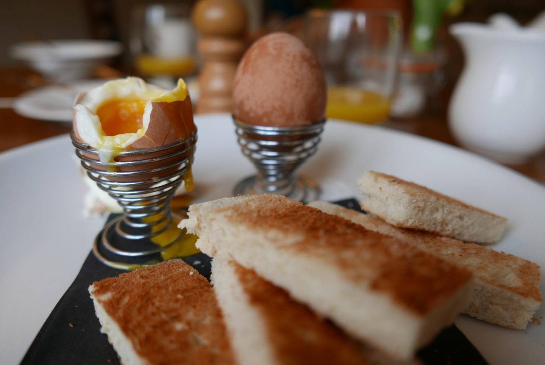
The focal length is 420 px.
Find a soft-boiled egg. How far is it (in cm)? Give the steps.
Position in the image: (131, 130)
Edge pixels: (84, 175), (182, 81)
Size in pixels = sqrt((182 - 84)^2 + (175 - 81)^2) = 136 px
Real size ≈ 5.3 cm
Depth = focal length * real size / size in pixels = 420 * 5.3 / 136 = 16.4 cm
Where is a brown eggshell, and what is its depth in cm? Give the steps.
Position in the image: (154, 136)
Edge pixels: (100, 169), (192, 114)
Size in pixels = sqrt((192 - 100)^2 + (169 - 114)^2) = 107 px
Real size ≈ 4.1 cm
Depth = focal length * real size / size in pixels = 420 * 4.1 / 107 = 16.1 cm
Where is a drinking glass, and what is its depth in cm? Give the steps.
Position in the image: (356, 60)
Edge pixels: (345, 11), (370, 123)
Size in pixels = sqrt((370 - 345)^2 + (123 - 11)^2) = 115 px
Real size ≈ 8.9 cm
Depth = focal length * real size / size in pixels = 420 * 8.9 / 115 = 32.5 cm
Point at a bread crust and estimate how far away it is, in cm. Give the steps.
Position in the image: (335, 268)
Edge pixels: (189, 207), (453, 316)
Size in pixels = sqrt((453 - 189)^2 + (316 - 207)^2) = 286 px
Real size ≈ 7.9 cm
Depth = focal length * real size / size in pixels = 420 * 7.9 / 286 = 11.6 cm
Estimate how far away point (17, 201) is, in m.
0.186
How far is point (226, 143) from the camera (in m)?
0.254
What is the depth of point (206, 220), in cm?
13.7
